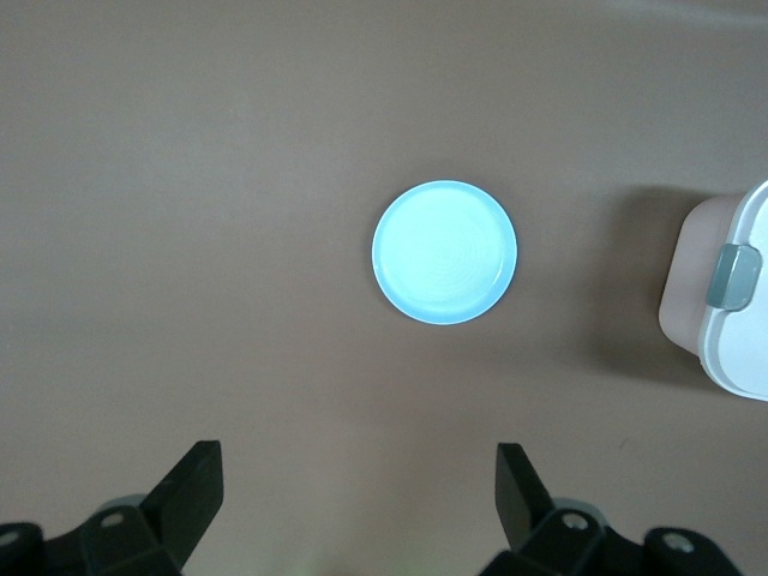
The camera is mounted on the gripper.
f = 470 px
Operator: Tell me if the blue plate @ (443, 252) would slide into a 10 in opening without touching the sides.
Robot: yes
Operator: Depth of the box @ (744, 348) from the viewer? Tell me briefly.
Robot: 18.5 in or so.
Operator: Looking at this photo, what's the depth of the blue plate @ (443, 252)? Tell me briefly.
Robot: I'd estimate 24.1 in.
Operator: Give me the direct distance from the blue plate @ (443, 252) to the box @ (744, 348). Tell me briefly.
Robot: My estimate is 13.4 in.
